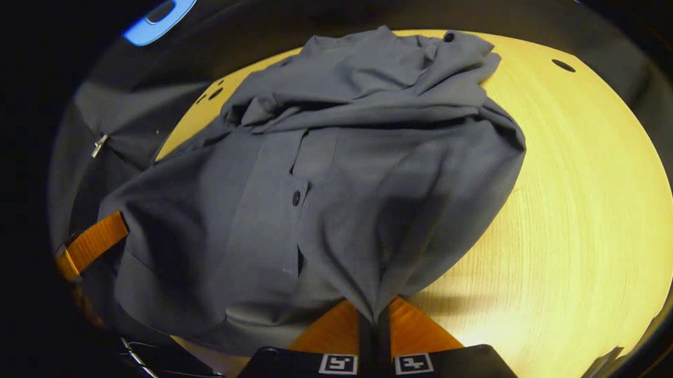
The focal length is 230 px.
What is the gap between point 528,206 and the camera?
0.135 meters

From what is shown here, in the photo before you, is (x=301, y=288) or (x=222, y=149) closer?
(x=301, y=288)

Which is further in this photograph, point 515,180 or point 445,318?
point 515,180

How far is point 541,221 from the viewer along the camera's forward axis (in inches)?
4.88

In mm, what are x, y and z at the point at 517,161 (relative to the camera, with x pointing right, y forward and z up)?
(159, 146, 32)

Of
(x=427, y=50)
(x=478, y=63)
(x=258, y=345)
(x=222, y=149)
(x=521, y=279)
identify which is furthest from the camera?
(x=222, y=149)

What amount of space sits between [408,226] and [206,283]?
23.4 centimetres

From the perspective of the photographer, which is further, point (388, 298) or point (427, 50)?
point (427, 50)

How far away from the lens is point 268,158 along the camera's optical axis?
0.267m

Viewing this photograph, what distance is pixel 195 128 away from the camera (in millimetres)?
449

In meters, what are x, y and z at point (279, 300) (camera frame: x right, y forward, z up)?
(-0.053, 0.164, -0.108)

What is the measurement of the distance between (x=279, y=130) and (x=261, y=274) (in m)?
0.204

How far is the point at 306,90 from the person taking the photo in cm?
26.3

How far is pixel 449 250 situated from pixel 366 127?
6.65 inches

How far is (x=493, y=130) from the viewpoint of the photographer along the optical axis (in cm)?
17.6

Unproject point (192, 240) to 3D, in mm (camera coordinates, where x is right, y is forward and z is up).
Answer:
(-194, 238, -70)

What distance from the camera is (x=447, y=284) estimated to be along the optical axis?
5.27 inches

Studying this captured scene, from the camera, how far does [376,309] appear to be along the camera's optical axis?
0.112 meters

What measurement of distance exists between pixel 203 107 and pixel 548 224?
0.745 metres

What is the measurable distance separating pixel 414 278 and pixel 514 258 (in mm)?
85

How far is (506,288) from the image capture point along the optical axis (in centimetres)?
11.2

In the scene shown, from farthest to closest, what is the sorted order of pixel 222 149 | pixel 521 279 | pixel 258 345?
pixel 222 149 > pixel 258 345 > pixel 521 279

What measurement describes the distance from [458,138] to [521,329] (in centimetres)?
20.6
